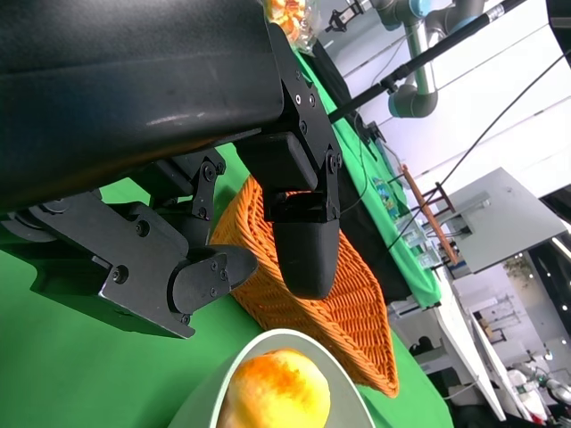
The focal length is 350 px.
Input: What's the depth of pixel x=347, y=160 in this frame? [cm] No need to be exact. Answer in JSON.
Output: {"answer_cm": 91}
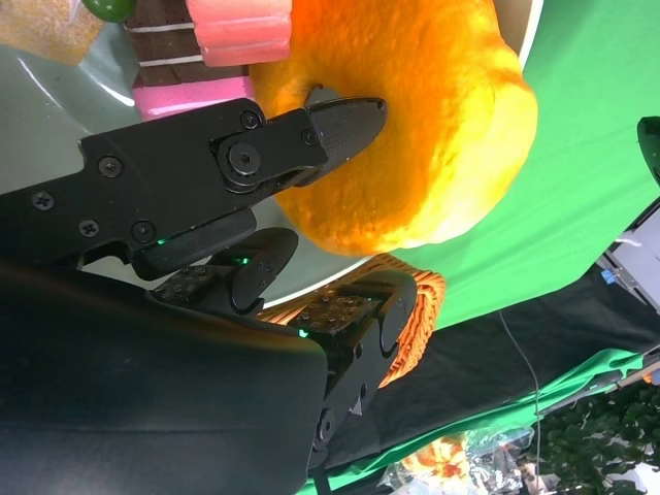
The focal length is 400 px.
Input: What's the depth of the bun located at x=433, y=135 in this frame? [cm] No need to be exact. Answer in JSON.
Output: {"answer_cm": 11}
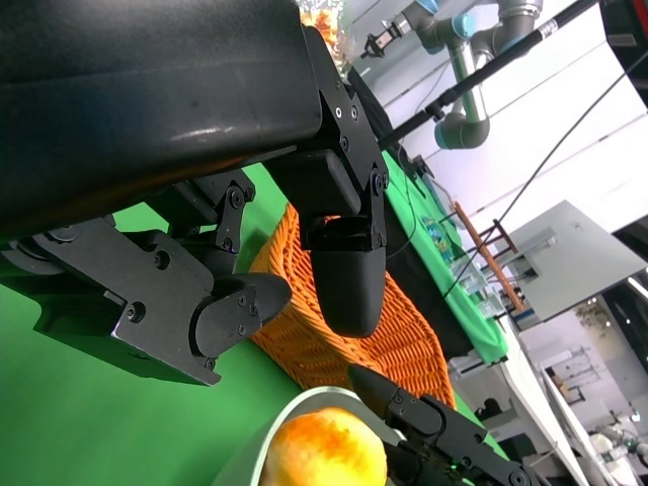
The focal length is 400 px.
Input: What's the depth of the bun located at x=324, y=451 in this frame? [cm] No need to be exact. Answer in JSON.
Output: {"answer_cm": 19}
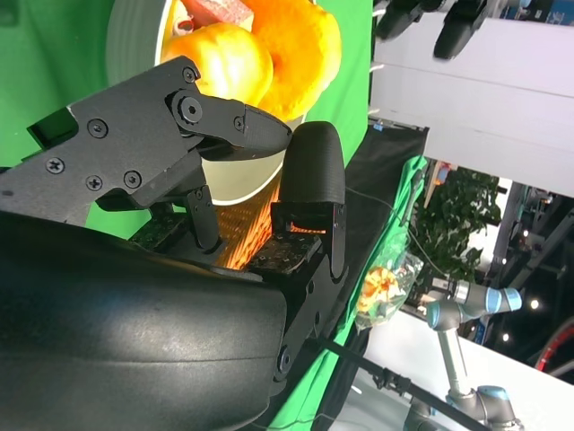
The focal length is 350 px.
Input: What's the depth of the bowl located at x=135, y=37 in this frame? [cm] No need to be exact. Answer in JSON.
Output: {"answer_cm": 18}
